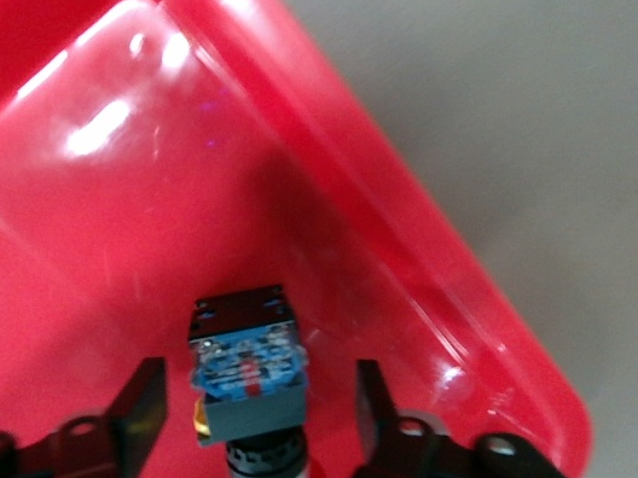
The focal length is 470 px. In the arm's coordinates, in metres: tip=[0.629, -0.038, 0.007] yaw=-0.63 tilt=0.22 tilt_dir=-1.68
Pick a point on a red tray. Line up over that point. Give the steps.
Red tray: at (132, 143)
Where the gripper would land: (260, 380)
Gap right in the image: about -0.039 m
Gap up in the image: about 0.083 m
Image right, in the arm's axes = (cos(yaw), sin(yaw)) = (cos(-0.63), sin(-0.63)) = (0.808, -0.589)
Image up, in the arm's axes = (-sin(yaw), cos(yaw)) = (0.589, 0.808)
Move = gap right * image right + gap up * image up = -0.039 * (0.808, -0.589) + 0.083 * (0.589, 0.808) = (0.017, 0.090) m
Target = tip + move = (0.629, -0.038) + (0.017, 0.090) = (0.646, 0.052) m
Length of the move = sqrt(0.017^2 + 0.090^2) = 0.092 m
Already lined up (within 0.02 m)? 0.092 >= 0.02, so no
